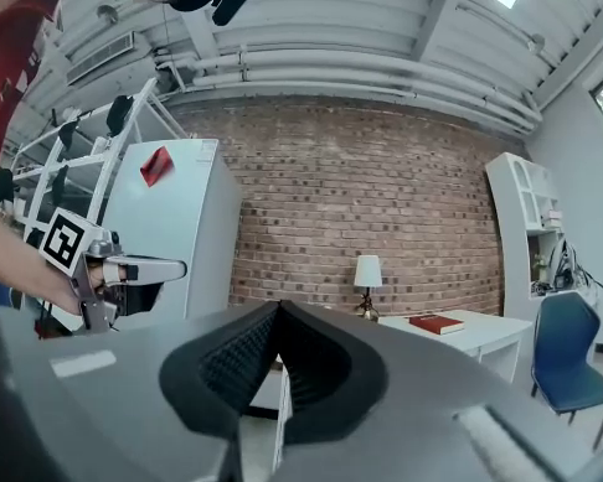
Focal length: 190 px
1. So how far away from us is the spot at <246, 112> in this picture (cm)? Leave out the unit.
141.3
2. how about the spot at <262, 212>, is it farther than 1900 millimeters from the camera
No.
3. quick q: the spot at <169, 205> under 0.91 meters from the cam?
Yes.
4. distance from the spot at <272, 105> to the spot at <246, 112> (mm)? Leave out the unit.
251
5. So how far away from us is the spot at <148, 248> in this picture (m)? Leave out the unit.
0.588
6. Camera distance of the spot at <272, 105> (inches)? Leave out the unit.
56.3
